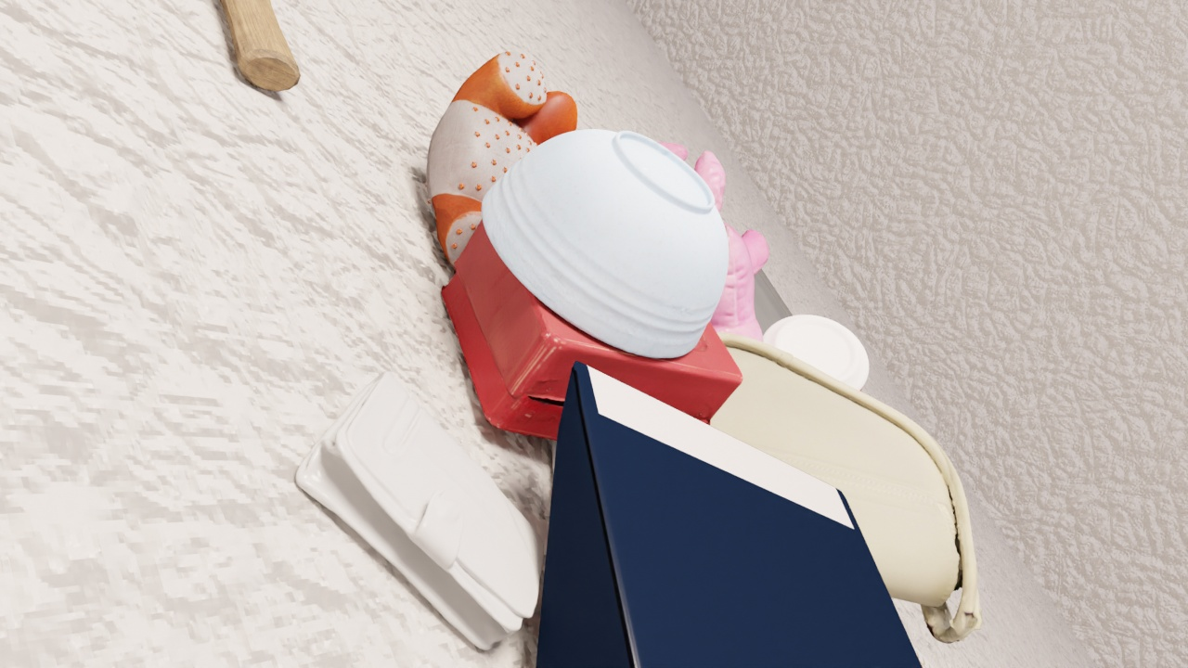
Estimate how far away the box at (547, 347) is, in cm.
52.2
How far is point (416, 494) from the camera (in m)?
0.354
